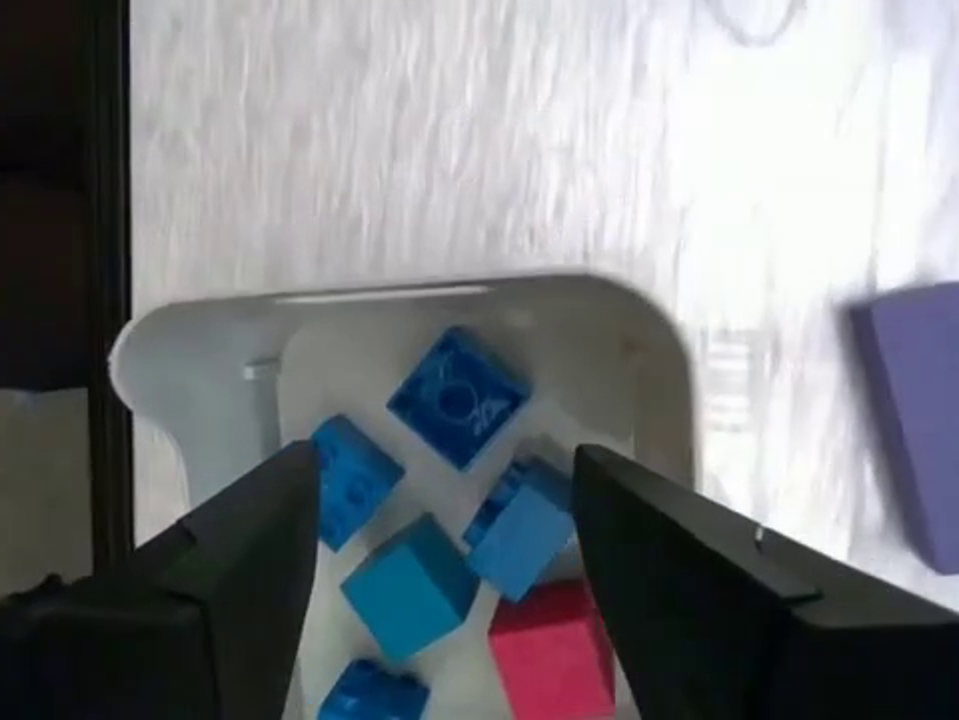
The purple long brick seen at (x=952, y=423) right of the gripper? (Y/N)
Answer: Y
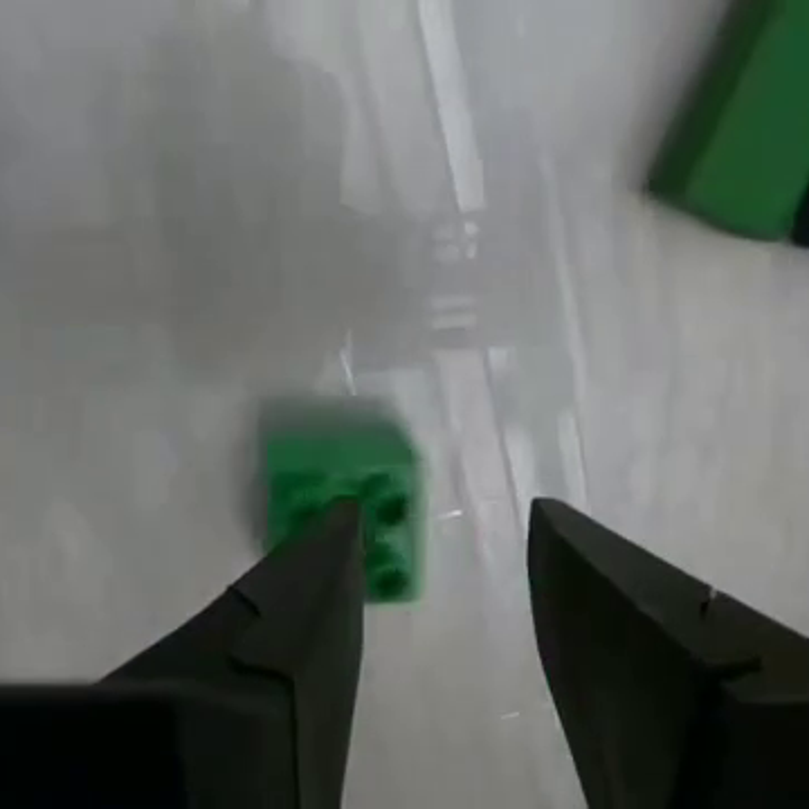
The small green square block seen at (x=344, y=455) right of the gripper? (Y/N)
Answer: N
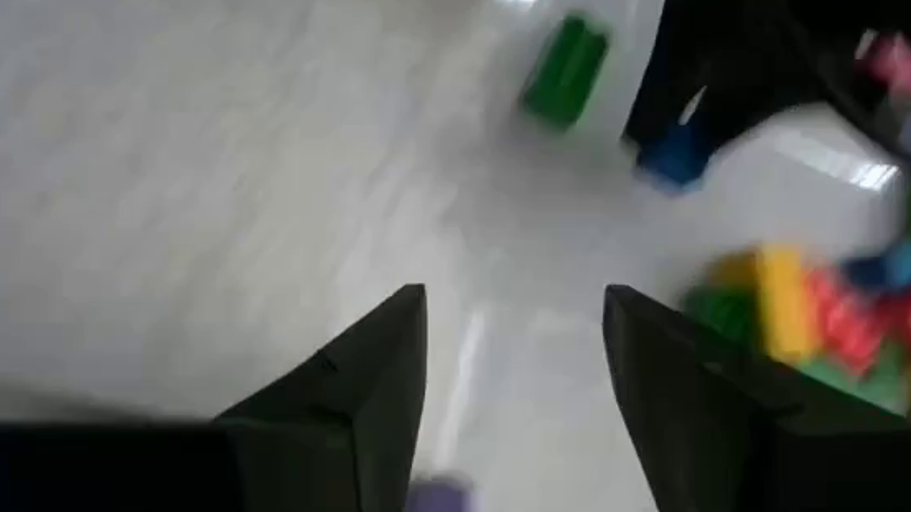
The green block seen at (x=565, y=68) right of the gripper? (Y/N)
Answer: Y
